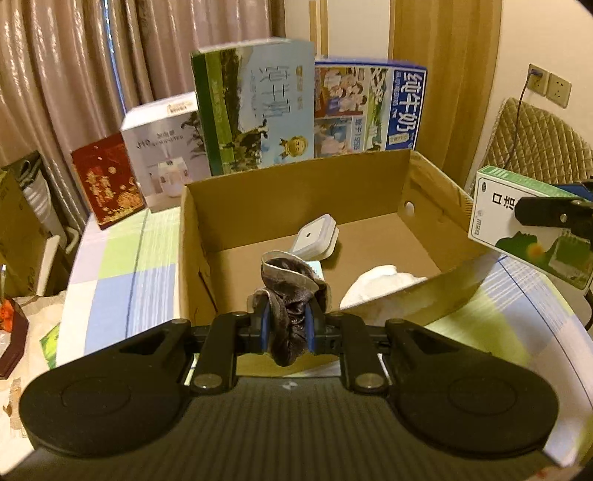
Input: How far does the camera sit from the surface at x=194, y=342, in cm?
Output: 9.0 centimetres.
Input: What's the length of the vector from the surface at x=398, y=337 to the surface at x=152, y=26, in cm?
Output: 140.7 centimetres.
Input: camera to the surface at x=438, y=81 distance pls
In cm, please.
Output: 62.5 centimetres.
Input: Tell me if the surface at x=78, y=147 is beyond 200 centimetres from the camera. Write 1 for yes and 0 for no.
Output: 0
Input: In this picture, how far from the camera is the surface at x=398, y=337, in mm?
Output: 82 millimetres.
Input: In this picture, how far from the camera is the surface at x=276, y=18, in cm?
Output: 105.0 centimetres.
